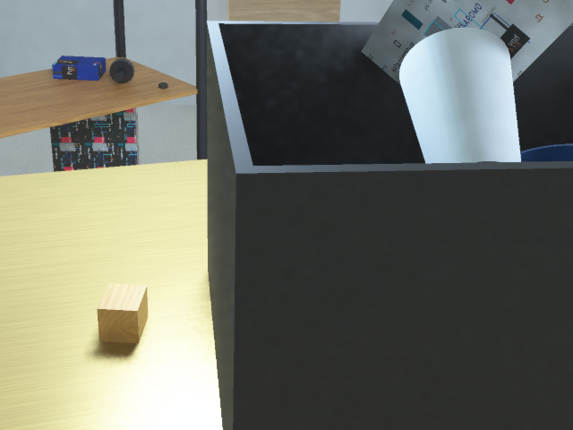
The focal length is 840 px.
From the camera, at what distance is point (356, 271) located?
412 mm

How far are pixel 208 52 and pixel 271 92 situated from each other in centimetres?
6.5

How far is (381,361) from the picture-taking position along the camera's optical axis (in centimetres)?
43.9

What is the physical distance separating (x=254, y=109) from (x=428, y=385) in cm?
30.4

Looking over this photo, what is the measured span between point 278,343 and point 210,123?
0.788 ft

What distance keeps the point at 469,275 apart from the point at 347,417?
0.338ft

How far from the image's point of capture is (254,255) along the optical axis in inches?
15.78

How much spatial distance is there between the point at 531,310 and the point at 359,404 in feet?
0.34

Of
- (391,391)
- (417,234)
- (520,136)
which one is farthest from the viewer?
(520,136)

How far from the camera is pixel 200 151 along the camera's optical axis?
169.6 centimetres

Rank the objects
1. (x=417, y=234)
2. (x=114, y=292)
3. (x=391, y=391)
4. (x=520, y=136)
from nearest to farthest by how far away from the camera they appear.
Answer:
(x=417, y=234) → (x=391, y=391) → (x=114, y=292) → (x=520, y=136)

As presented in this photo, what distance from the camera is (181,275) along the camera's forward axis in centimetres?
73.1

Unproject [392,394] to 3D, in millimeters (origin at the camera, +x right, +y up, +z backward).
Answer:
(57, -96, -449)

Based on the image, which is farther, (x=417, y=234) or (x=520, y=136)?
(x=520, y=136)

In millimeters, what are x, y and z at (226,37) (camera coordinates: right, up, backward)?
(-47, 137, -647)

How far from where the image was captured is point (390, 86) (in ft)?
2.24

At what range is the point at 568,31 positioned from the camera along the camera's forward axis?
0.68m

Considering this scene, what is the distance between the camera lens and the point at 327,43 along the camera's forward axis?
659 mm

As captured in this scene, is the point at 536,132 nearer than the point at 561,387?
No

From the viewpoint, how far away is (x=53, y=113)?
1.49 m

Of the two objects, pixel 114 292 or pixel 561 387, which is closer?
pixel 561 387

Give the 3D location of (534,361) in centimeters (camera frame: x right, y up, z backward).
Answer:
(13.4, -7.9, -45.2)

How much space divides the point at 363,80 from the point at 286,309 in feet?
1.01
